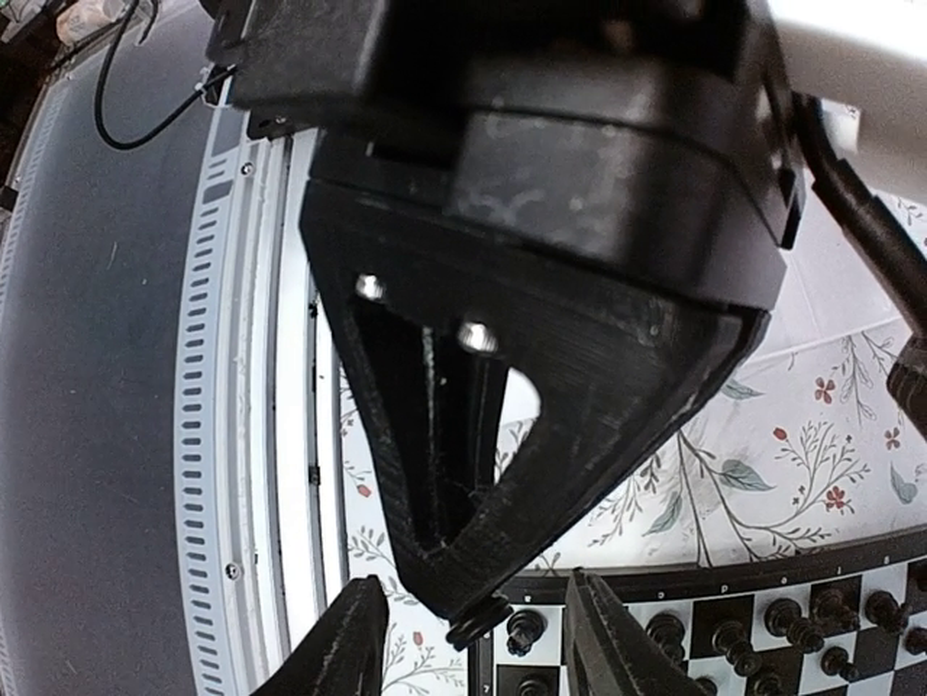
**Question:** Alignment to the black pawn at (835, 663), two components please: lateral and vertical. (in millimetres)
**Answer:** 181 millimeters to the right; 124 millimeters down

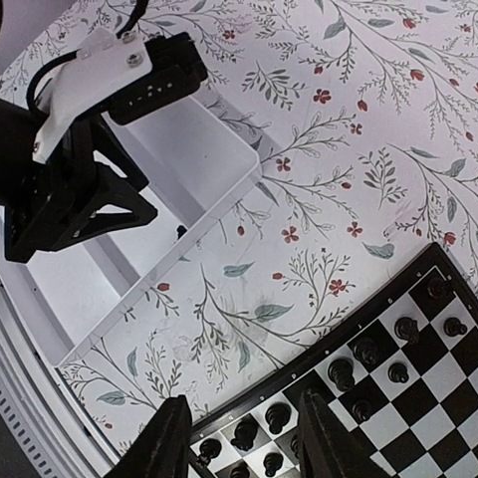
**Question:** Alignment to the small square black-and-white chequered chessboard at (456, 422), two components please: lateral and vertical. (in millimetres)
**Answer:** 183 millimeters to the right; 145 millimeters down

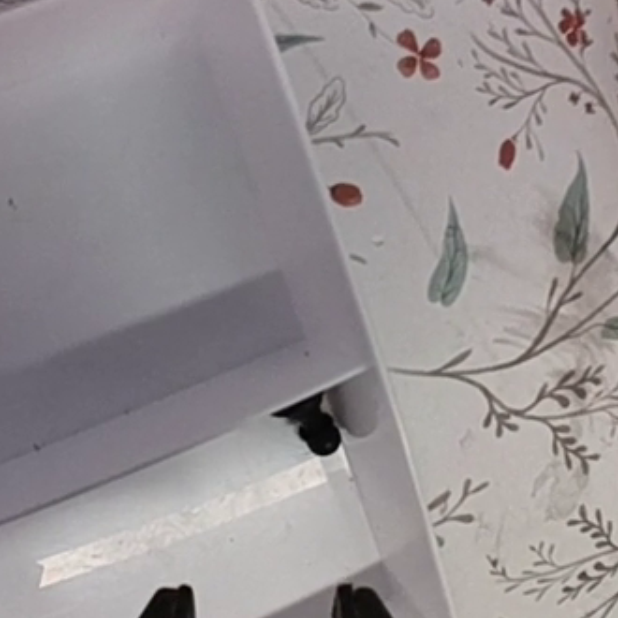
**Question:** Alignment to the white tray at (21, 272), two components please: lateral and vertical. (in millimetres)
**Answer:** 52 millimeters to the left; 35 millimeters up

